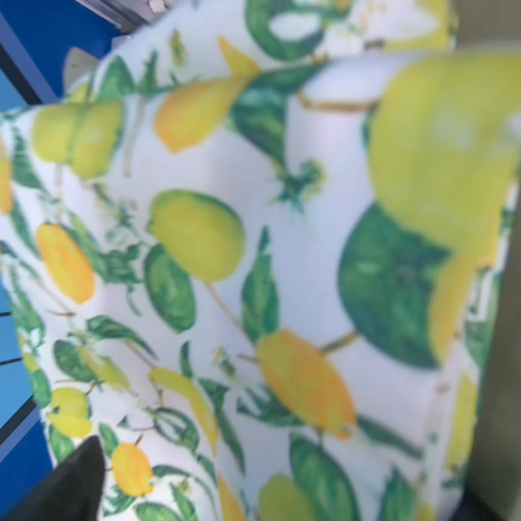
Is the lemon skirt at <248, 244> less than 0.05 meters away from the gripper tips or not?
no

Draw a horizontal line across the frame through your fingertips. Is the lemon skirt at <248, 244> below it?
no

